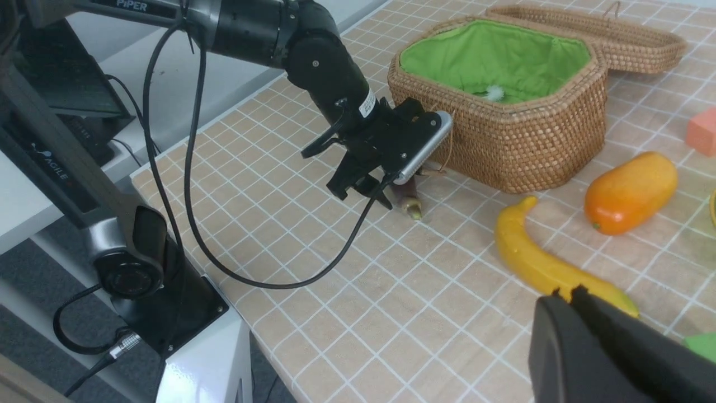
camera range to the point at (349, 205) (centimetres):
70.8
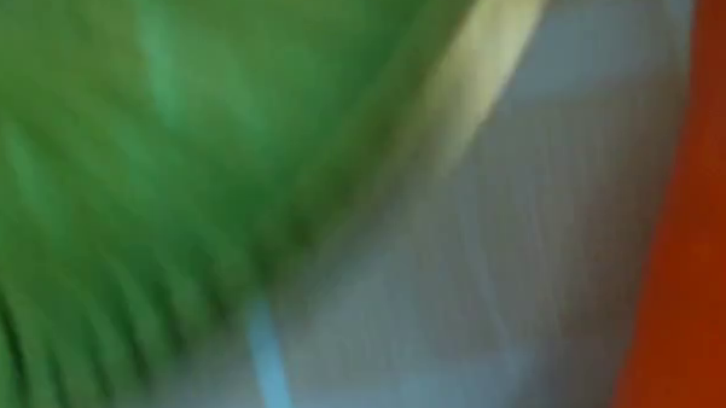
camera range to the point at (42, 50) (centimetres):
10.6
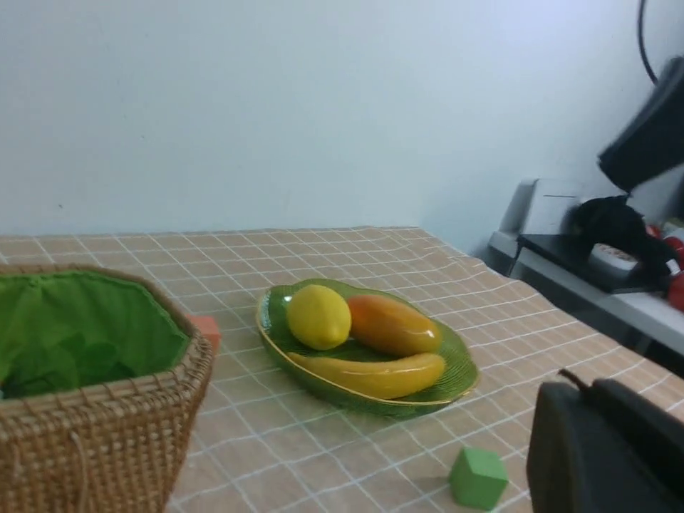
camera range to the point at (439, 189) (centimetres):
128.6
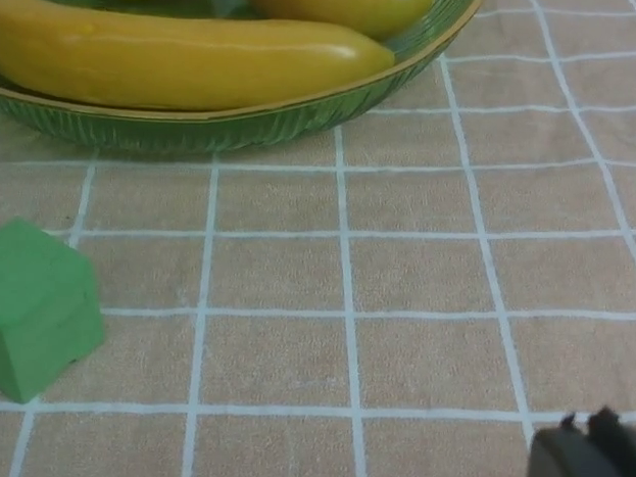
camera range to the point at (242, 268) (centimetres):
31.4
